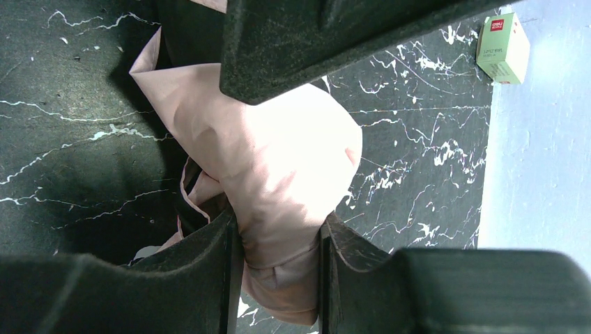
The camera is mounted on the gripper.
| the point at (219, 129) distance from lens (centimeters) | 10 |
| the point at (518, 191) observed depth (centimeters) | 47 |
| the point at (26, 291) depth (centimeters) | 3 |
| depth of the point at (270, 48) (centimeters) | 8 |
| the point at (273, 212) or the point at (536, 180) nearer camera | point at (273, 212) |
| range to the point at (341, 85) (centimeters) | 20 |
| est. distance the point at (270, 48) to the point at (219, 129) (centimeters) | 3 |
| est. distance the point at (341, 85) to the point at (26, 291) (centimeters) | 20 |
